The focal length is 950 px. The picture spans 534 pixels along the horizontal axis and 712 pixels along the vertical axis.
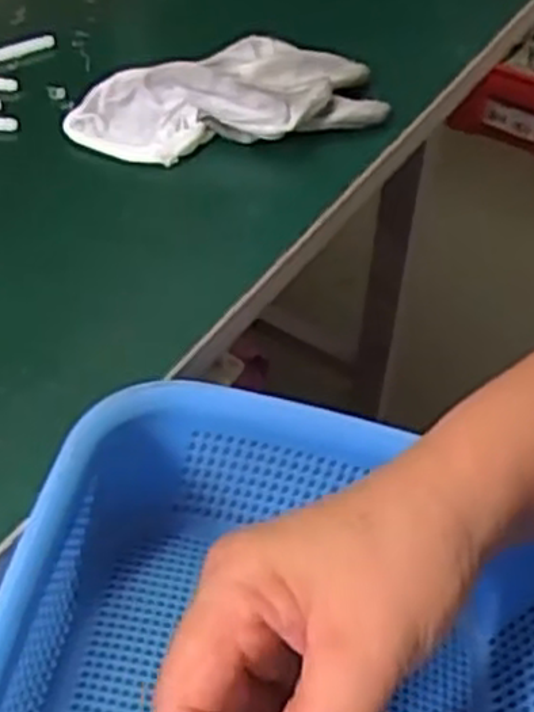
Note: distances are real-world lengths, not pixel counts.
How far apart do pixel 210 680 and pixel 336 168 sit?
0.27 metres

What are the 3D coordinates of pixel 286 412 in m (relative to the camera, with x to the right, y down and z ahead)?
(0.007, 0.023, 0.380)

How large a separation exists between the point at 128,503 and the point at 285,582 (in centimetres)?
13.2

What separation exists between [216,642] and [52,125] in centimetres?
30.9

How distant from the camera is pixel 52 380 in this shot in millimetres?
376

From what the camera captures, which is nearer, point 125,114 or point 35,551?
point 35,551

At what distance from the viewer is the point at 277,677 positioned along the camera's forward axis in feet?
1.01

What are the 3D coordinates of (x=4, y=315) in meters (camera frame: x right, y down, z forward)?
(-0.113, -0.017, 0.402)

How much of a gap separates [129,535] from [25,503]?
0.07 metres

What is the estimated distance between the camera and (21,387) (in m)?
0.38

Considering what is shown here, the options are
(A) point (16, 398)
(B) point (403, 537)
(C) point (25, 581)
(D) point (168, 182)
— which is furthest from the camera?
(D) point (168, 182)

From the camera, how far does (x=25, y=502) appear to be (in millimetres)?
339

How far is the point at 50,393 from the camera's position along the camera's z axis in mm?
372

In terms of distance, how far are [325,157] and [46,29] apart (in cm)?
19.1

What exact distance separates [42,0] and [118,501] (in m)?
0.33

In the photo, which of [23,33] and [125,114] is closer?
[125,114]

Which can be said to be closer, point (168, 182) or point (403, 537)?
point (403, 537)

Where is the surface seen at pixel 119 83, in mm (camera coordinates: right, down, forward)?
(-73, -135, 467)

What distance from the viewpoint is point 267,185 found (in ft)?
1.53

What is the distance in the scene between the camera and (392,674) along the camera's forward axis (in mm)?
271

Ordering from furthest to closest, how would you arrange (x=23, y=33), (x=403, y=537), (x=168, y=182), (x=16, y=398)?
(x=23, y=33) > (x=168, y=182) > (x=16, y=398) > (x=403, y=537)

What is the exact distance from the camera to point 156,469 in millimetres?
390

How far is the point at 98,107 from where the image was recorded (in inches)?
18.67
